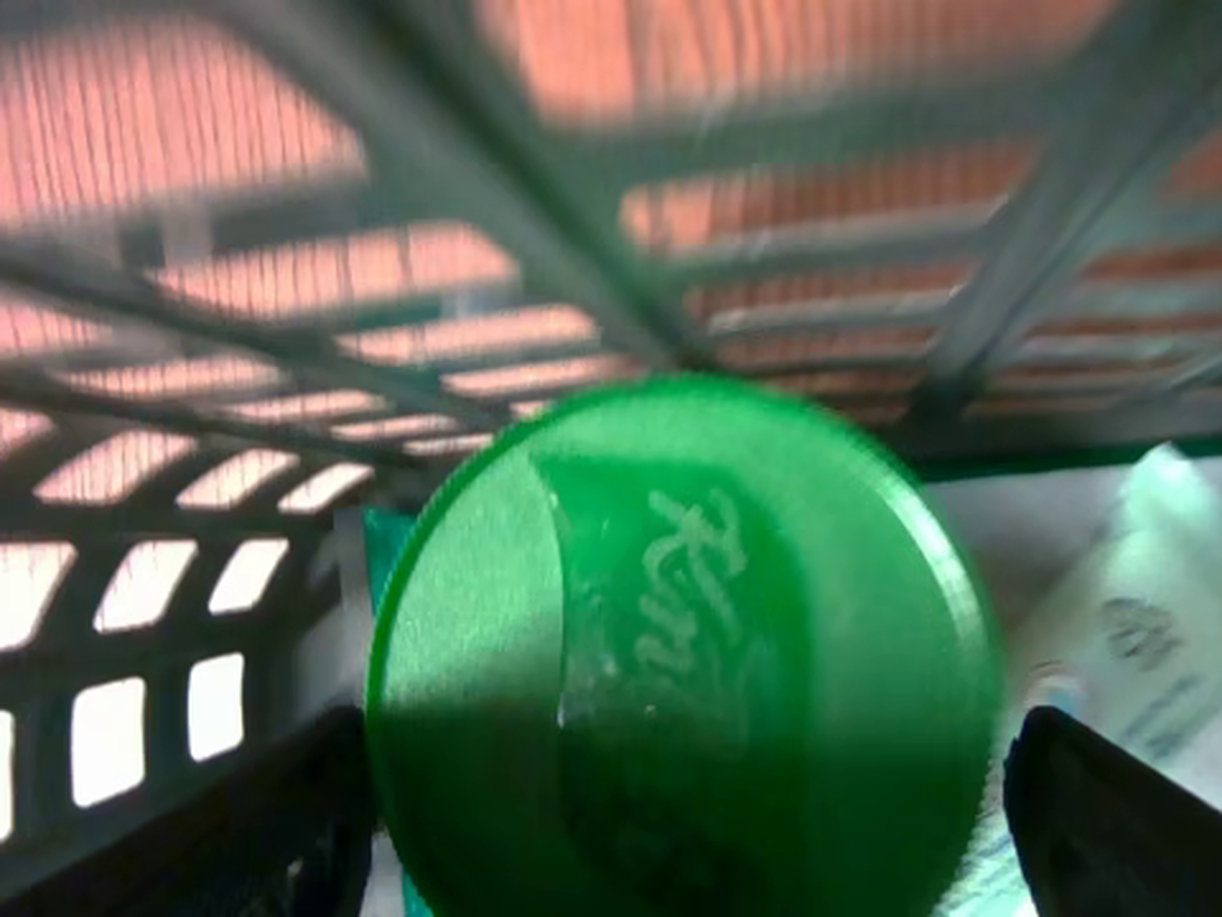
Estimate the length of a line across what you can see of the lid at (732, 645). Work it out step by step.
Real span ≈ 6.3 cm
Opposite edges: (372, 648), (993, 644)
Apparent span = √((993 − 372)² + (648 − 644)²) = 621 px
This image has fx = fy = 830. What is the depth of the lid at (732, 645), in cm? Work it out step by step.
Depth = focal length × real span / apparent span = 830 × 6.3 / 621 = 8.4 cm
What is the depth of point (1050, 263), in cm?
7.9
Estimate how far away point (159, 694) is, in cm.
14.7
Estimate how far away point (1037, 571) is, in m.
0.152
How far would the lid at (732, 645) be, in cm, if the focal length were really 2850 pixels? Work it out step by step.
Depth = focal length × real span / apparent span = 2850 × 6.3 / 621 = 28.9 cm
